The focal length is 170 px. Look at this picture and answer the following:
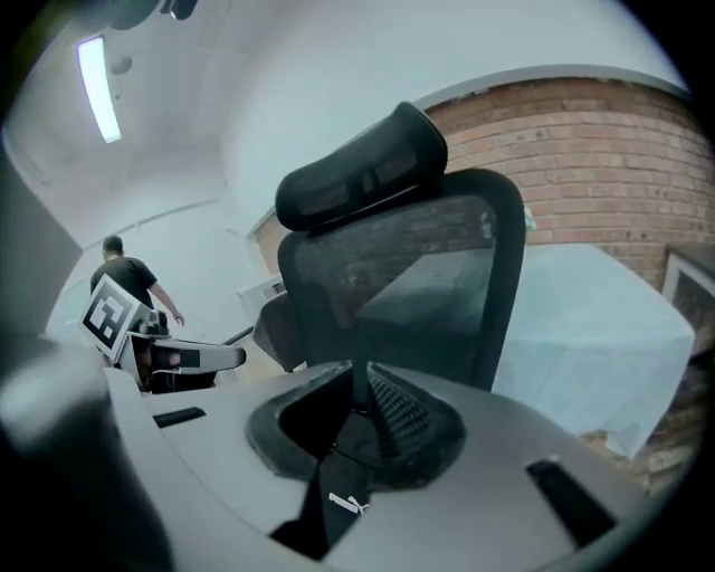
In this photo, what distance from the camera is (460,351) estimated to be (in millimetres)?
245

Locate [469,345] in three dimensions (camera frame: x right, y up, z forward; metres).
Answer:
(0.177, -0.099, 0.236)

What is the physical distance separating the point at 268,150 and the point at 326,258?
141.5cm

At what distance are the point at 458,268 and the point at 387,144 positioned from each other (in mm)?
217

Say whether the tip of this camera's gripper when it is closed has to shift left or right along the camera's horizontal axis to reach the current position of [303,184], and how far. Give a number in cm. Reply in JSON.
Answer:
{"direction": "left", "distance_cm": 11.0}

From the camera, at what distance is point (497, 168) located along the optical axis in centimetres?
48.0

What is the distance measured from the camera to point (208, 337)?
1.806m

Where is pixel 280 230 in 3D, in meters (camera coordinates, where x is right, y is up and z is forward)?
(-0.838, 0.574, 1.666)

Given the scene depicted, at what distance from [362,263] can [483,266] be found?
203mm

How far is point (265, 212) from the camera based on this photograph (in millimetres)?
1464

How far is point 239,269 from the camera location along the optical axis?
2143mm

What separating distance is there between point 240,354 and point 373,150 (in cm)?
33.9

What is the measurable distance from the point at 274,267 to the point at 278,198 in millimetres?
2080

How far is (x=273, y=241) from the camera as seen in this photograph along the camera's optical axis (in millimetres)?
1885

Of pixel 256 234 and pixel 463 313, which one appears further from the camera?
pixel 256 234

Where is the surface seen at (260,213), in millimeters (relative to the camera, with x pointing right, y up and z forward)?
(-1021, 731, 1534)

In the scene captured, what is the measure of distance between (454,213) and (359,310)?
240mm

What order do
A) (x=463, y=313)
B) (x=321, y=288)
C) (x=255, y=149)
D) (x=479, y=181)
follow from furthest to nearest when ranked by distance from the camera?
(x=255, y=149), (x=321, y=288), (x=463, y=313), (x=479, y=181)

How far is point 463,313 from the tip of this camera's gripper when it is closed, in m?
0.212

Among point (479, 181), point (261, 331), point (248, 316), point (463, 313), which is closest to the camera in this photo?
point (479, 181)

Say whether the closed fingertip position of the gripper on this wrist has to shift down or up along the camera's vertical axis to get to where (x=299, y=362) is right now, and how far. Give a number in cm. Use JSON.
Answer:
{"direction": "down", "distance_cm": 35.5}

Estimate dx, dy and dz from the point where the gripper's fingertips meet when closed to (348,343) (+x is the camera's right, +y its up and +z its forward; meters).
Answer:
(-0.019, -0.080, 0.260)

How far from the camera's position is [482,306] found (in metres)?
0.220

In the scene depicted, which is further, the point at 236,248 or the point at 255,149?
the point at 236,248

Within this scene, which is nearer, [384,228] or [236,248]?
[384,228]

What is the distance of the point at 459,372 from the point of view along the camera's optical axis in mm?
250

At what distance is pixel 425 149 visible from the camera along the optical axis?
7.23 inches
